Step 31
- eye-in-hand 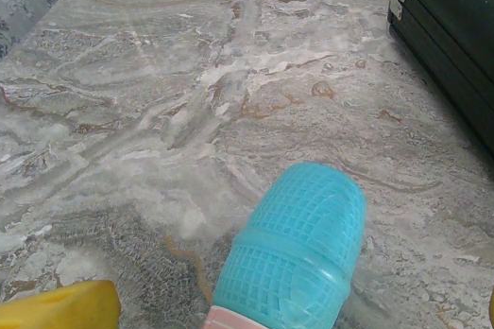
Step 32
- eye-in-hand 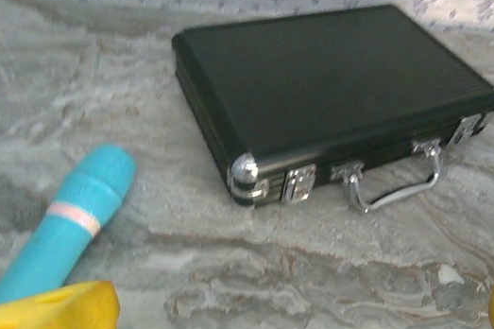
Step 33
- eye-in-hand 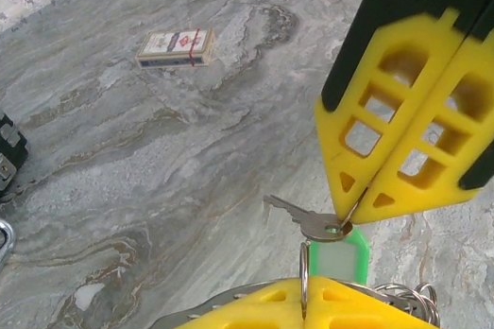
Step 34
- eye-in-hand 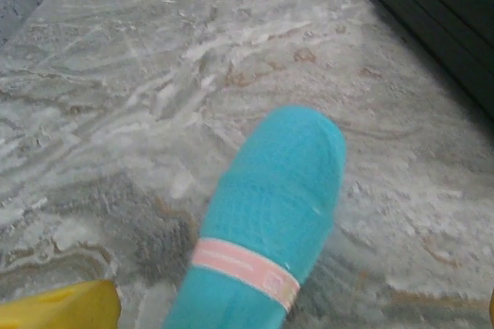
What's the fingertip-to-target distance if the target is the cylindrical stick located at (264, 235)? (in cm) ~2.6 centimeters.
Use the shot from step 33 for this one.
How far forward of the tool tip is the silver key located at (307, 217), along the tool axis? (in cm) ~3.2 centimeters.
